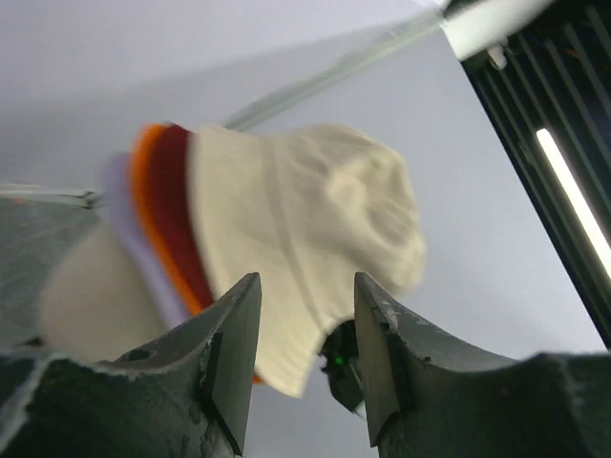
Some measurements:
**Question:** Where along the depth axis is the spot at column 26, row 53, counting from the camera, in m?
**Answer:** I'd estimate 0.364m.

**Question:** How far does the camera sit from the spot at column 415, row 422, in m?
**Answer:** Looks like 0.064m.

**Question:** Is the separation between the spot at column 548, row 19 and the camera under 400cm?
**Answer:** yep

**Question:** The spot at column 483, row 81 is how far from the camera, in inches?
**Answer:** That's 93.1in.

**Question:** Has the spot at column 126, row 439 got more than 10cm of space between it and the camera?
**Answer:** nope

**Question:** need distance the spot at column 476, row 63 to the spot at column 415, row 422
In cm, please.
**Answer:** Looks like 268.4cm.

